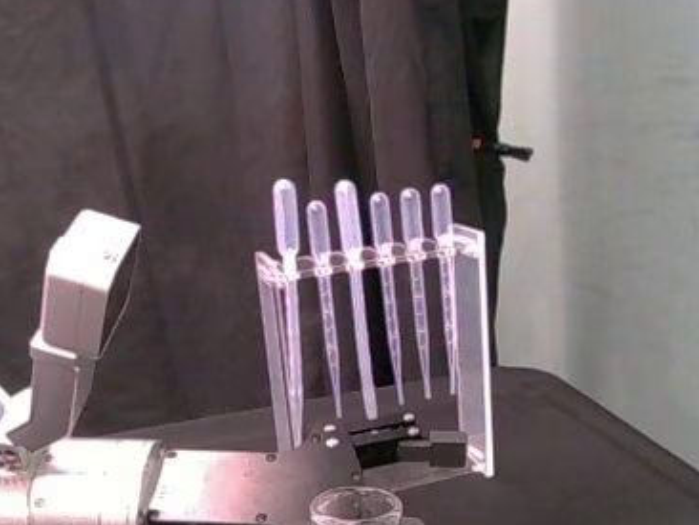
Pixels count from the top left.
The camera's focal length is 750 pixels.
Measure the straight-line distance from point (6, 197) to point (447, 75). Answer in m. I'd say 0.740 metres.
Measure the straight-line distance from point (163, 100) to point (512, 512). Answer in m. I'd say 0.863 metres.
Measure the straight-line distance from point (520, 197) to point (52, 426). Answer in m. I'd say 1.222 metres.
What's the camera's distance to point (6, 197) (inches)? 47.0 inches or so.
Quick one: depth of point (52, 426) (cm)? Estimated at 31.3 centimetres.
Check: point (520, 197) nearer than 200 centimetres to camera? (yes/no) yes
